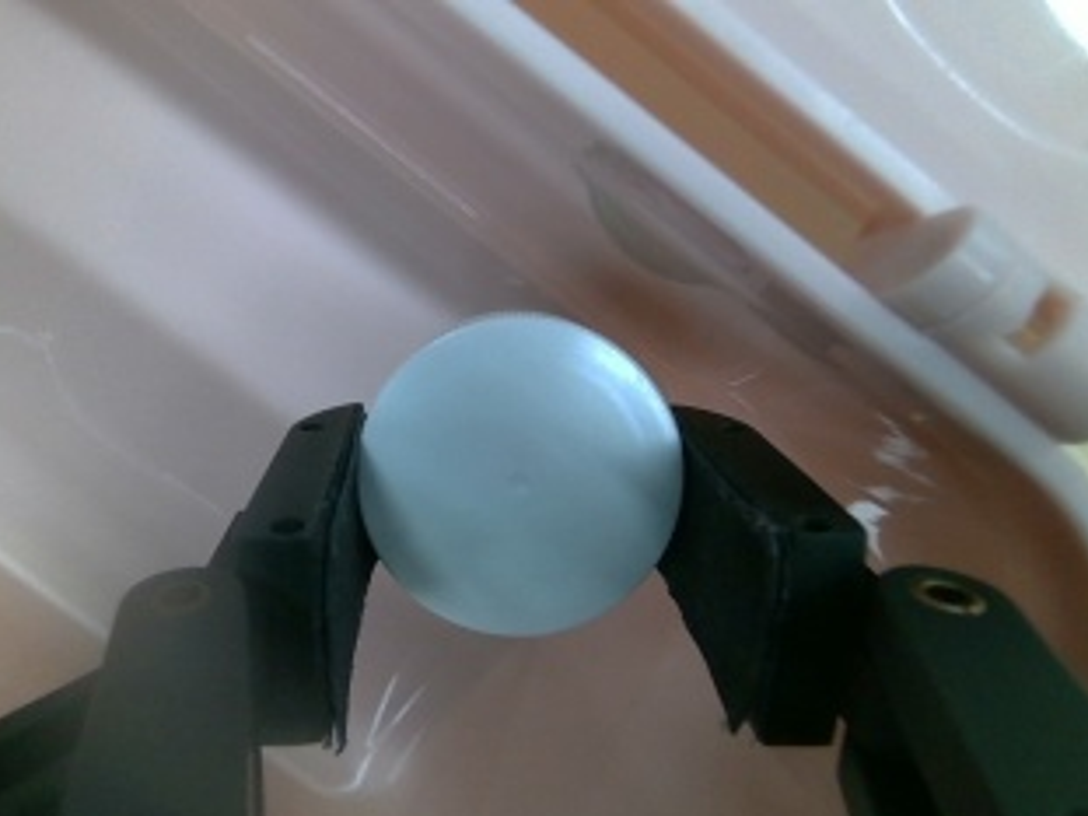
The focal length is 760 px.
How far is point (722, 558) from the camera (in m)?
0.082
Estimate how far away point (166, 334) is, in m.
0.189
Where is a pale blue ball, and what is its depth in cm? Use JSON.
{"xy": [512, 474], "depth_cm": 8.9}
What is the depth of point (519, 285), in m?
0.181
